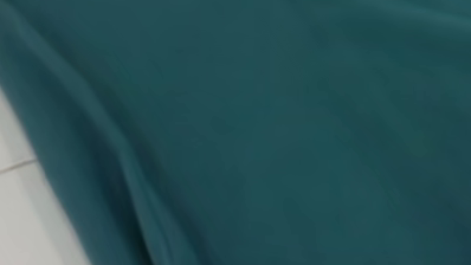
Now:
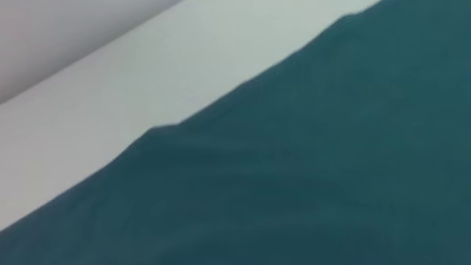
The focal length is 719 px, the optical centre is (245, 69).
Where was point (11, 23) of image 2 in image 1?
out of view
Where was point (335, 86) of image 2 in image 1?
out of view
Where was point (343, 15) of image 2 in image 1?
out of view
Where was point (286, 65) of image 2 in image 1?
out of view
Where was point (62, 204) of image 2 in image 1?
out of view
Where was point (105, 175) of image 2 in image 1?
out of view
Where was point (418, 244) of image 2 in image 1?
out of view
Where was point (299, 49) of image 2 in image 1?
out of view
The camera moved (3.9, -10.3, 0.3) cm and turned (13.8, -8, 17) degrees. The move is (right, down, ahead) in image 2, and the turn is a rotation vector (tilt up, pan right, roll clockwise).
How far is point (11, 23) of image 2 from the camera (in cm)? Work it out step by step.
In image 1: out of view, so can't triangulate
Depth ≈ 77.4 cm
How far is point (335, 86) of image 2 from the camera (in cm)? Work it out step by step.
In image 1: out of view, so can't triangulate
Depth ≈ 54.4 cm
